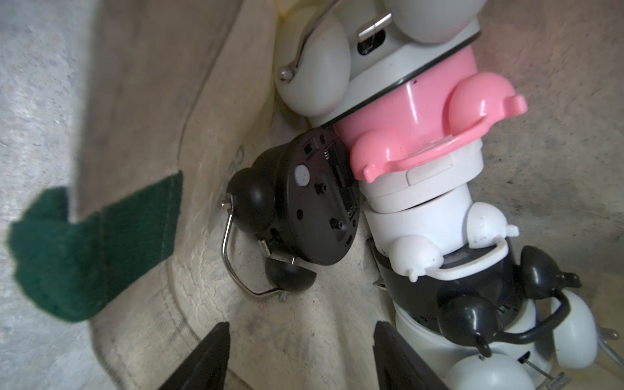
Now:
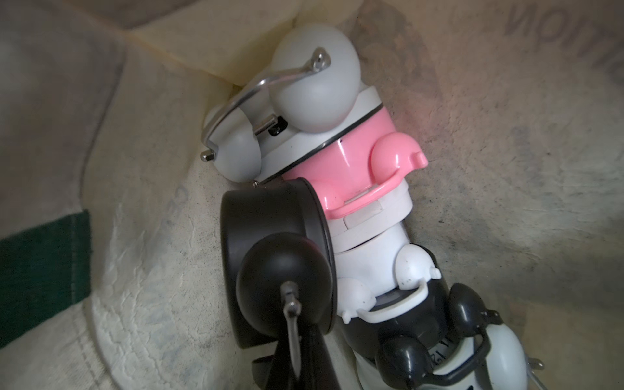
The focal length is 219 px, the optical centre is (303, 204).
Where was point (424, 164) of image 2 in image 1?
[522, 110]
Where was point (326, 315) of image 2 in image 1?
moved
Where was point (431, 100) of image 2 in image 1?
[526, 32]
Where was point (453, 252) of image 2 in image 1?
[515, 217]
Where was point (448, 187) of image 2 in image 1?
[528, 144]
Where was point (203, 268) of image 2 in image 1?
hidden
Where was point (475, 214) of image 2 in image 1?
[561, 176]
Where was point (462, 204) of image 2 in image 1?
[544, 164]
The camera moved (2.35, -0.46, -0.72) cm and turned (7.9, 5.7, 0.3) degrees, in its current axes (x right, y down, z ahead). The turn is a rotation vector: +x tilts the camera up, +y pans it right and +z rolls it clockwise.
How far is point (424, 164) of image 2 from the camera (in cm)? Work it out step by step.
Same point in image 1: (522, 110)
Lens distortion: small
Without the rotation = (522, 110) rotated by (-7.9, -5.7, -0.3) degrees = (474, 149)
Parallax in x = 474 − 424 = 50 px
Pixels from centre = 474 − 303 = 171 px
Depth = (focal length × move right − pixels from centre × move ahead) ÷ parallax = (219 × 2.35 − 171 × (-0.72)) ÷ 50 = (514.65 − (-123.12)) ÷ 50 = 637.77 ÷ 50 = 12.8 cm
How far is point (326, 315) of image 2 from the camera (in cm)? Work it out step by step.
Same point in image 1: it moved, so can't triangulate
Depth by eye ≈ 10.5 cm
